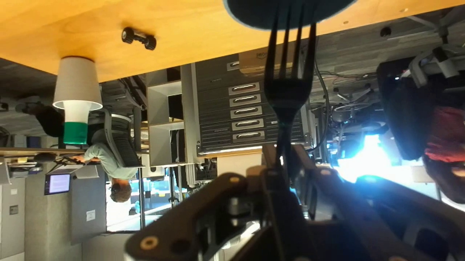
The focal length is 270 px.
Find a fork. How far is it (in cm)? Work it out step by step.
Pixel: (288, 91)
Endpoints: (264, 91), (308, 95)
Span in the image = √((308 − 264)² + (95 − 91)²) = 44 px
Real span ≈ 2.6 cm
Distance from the camera = focal length × real span / span in the image = 270 × 2.6 / 44 = 16.0 cm
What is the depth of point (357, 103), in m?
3.731
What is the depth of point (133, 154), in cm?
265.4
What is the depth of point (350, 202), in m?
0.097
